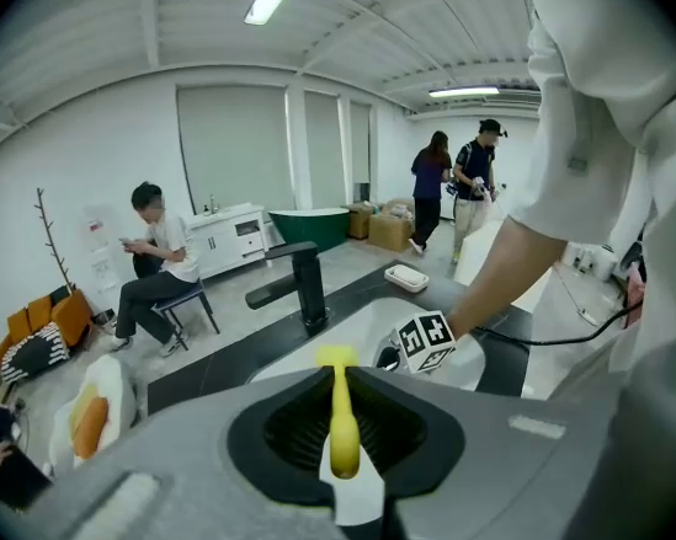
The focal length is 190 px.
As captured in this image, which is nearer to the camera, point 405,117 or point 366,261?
point 366,261

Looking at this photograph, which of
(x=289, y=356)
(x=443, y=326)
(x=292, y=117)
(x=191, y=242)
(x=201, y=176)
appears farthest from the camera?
(x=292, y=117)

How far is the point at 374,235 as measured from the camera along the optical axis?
276.4 cm

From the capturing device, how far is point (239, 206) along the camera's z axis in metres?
2.201

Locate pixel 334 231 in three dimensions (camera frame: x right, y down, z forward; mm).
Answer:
(-54, -572, 2744)

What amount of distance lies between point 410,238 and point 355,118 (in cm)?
250.4

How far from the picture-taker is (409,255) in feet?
8.168

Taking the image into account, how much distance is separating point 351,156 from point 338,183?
0.568 meters

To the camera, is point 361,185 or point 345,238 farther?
point 361,185

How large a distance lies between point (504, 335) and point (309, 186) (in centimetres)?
301.7

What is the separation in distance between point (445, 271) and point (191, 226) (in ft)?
9.441

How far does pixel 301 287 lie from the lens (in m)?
0.358

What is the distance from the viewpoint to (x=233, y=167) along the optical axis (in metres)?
2.126

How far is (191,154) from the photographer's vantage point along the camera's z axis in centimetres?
172.6

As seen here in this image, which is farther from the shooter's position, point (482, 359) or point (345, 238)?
point (345, 238)

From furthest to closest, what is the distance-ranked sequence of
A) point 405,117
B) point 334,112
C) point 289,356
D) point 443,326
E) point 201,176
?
point 405,117 > point 334,112 > point 201,176 > point 289,356 > point 443,326

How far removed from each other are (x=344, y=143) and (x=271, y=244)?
85.70 inches

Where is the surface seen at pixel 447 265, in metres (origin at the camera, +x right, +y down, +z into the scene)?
(1.410, -0.069, 2.201)

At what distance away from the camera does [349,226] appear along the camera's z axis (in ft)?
10.014

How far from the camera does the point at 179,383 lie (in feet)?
0.856

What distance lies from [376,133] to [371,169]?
72.7 centimetres

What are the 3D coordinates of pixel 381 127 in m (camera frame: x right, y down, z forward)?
(0.868, -2.879, 3.184)

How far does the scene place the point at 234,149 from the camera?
2.039 meters
